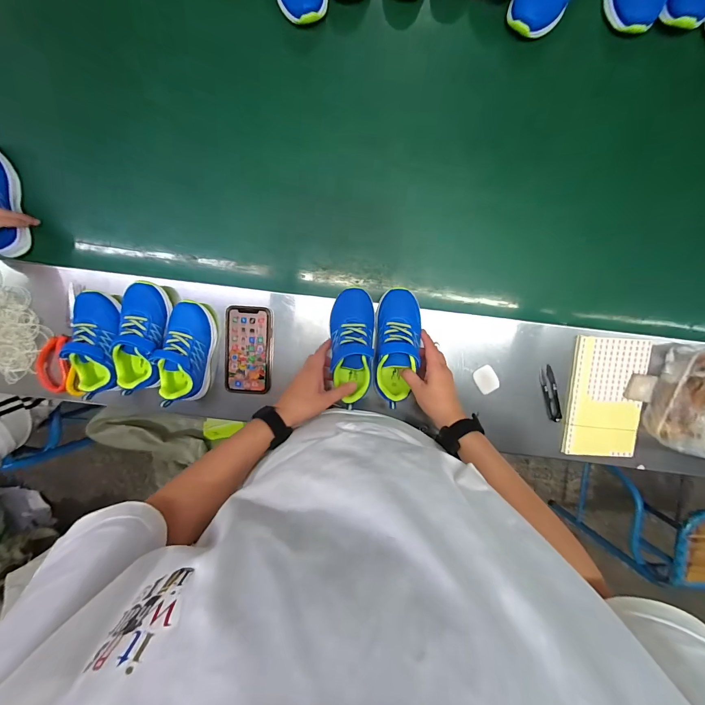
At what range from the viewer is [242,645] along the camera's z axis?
153 mm

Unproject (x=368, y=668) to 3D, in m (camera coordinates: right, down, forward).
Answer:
(0.007, 0.142, 0.145)

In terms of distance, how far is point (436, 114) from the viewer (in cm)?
54.5

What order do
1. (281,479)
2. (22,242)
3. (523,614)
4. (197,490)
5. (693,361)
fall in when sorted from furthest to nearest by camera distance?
(22,242) > (693,361) > (197,490) > (281,479) > (523,614)

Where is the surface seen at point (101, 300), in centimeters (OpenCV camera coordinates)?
(-42.4, -8.7, 54.4)

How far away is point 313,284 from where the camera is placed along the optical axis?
1.920 feet

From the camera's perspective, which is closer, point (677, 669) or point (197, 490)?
point (677, 669)

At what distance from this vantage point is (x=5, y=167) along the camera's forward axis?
1.836 feet

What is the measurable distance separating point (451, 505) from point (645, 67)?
2.572 ft

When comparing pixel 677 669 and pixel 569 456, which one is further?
pixel 569 456

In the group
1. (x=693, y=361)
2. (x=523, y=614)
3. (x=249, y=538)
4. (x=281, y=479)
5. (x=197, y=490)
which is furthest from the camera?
(x=693, y=361)

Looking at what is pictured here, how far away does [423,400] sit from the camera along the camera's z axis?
47.2 cm

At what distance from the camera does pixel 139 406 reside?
3.287 ft

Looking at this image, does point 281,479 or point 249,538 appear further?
point 281,479

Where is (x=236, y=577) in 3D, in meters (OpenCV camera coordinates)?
(-0.067, 0.129, 0.186)

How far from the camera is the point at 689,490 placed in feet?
4.471

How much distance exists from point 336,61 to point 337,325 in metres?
0.447

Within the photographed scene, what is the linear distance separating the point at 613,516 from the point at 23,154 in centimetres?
207.6

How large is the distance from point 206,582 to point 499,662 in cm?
15.6

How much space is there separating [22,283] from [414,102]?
2.517 feet

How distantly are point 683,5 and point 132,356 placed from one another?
1.012 metres

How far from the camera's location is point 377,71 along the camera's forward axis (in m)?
0.545

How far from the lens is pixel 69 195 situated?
600mm
